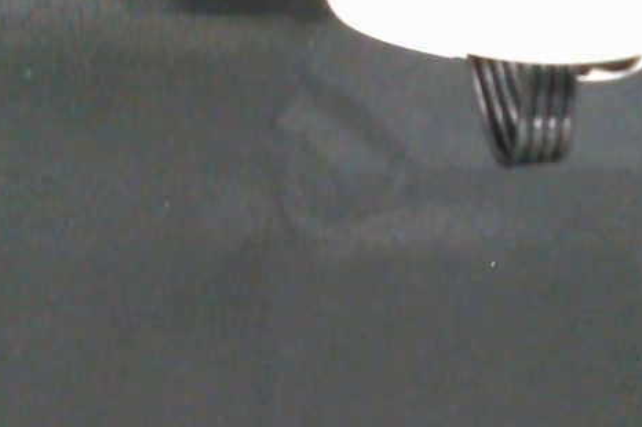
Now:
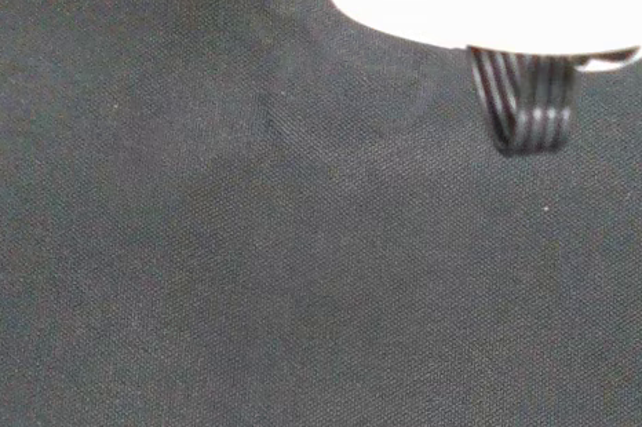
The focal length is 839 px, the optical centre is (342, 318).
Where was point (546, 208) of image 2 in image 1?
[493, 263]
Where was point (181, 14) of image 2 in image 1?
[212, 134]
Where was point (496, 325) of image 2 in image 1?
[460, 354]
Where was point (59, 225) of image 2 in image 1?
[127, 294]
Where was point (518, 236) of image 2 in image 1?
[473, 286]
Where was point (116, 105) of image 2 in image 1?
[166, 203]
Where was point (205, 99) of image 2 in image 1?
[232, 196]
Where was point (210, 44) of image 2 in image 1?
[234, 155]
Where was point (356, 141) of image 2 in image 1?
[346, 220]
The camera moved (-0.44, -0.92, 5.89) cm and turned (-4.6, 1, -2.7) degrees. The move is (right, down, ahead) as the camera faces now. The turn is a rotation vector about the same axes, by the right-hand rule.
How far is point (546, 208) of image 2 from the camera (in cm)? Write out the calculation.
In image 1: (493, 263)
Lens distortion: small
Without the rotation = (493, 263) rotated by (4.6, -1, 2.7) degrees = (483, 202)
Disparity in x = 483 - 546 = -63 px
Pixels from centre = 483 - 342 = 141 px
Depth = (focal length · move right - pixels from centre · move ahead) / disparity = (839 · (-0.44) - 141 · 5.89) / (-63) = (-369.16 - 830.49) / (-63) = -1199.65 / (-63) = 19.0 cm
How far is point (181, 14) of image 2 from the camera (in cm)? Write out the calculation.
In image 1: (212, 134)
Lens distortion: small
Without the rotation = (212, 134) rotated by (4.6, -1, 2.7) degrees = (205, 55)
Disparity in y = 55 - 14 = 41 px
Pixels from centre = 55 - 318 = -263 px
Depth = (focal length · move down - pixels from centre · move ahead) / disparity = (839 · (-0.92) - (-263) · 5.89) / 41 = (-771.88 - (-1549.07)) / 41 = 777.19 / 41 = 19.0 cm
